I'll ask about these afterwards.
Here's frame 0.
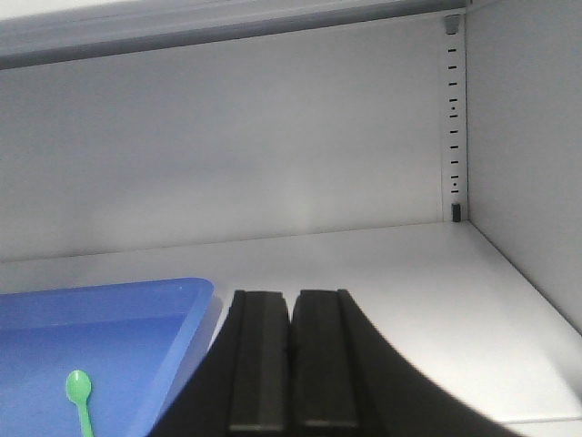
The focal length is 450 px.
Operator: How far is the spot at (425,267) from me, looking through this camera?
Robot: approximately 19.2 inches
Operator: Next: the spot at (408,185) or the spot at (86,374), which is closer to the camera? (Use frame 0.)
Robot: the spot at (86,374)
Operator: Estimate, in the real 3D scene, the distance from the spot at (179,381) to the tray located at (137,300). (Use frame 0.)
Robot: approximately 6.1 inches
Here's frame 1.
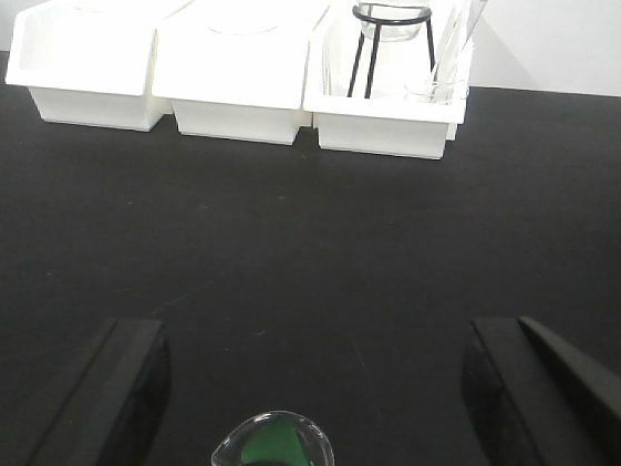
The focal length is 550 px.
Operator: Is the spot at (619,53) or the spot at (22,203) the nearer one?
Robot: the spot at (22,203)
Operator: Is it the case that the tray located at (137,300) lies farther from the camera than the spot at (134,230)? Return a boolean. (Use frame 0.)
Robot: false
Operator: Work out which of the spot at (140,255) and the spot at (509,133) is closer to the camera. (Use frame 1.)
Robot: the spot at (140,255)
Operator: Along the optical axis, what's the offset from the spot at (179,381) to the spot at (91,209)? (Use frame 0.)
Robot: approximately 13.0 inches
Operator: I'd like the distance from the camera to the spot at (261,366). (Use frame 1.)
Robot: approximately 13.7 inches
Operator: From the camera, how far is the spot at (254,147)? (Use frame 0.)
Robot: approximately 23.7 inches
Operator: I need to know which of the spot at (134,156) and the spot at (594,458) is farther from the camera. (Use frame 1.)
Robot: the spot at (134,156)
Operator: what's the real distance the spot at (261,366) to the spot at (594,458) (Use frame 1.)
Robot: approximately 11.2 inches
